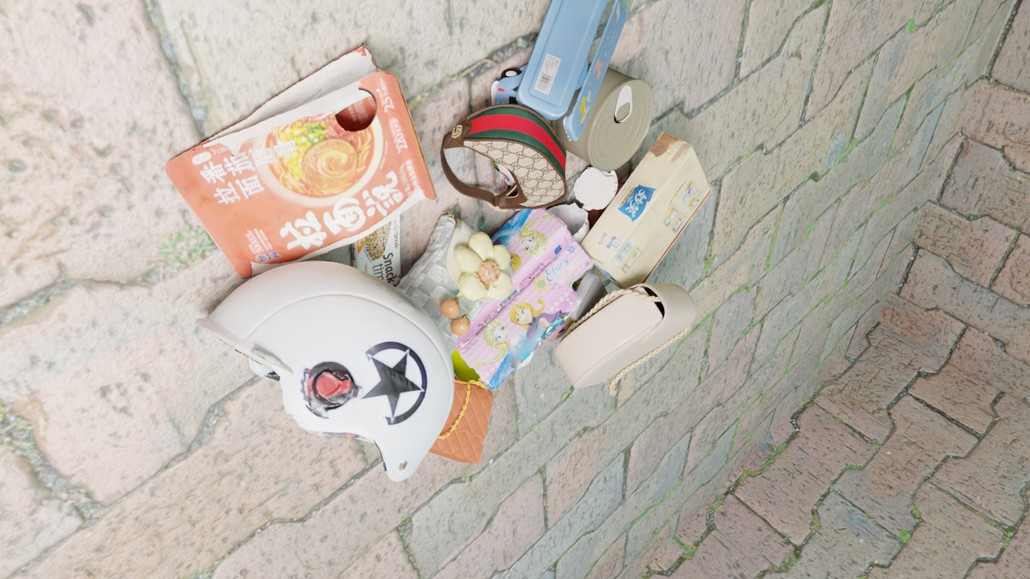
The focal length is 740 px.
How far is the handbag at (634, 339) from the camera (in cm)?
112.6
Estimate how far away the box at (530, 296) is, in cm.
98.8
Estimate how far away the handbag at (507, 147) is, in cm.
87.6
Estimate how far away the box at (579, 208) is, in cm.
108.9
